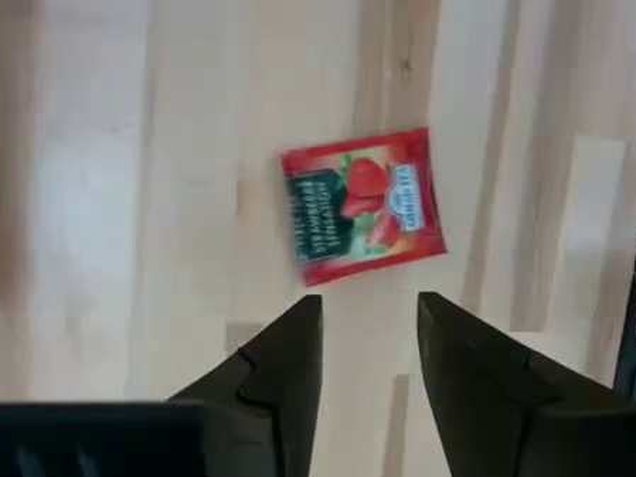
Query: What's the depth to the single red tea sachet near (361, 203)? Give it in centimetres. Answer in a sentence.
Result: The z-distance from the camera to the single red tea sachet near (361, 203) is 22.1 centimetres.
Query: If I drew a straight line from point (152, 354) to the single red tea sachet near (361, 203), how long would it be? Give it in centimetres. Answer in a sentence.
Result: The single red tea sachet near (361, 203) lies at a distance from point (152, 354) of about 12.3 centimetres.
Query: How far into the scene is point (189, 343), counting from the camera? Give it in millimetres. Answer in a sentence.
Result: The distance between the lens and point (189, 343) is 222 millimetres.
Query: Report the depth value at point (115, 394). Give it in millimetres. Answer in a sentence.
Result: Measured from the camera, point (115, 394) is 219 millimetres away.
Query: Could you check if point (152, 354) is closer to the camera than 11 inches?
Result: yes
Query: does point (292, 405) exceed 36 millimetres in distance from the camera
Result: yes
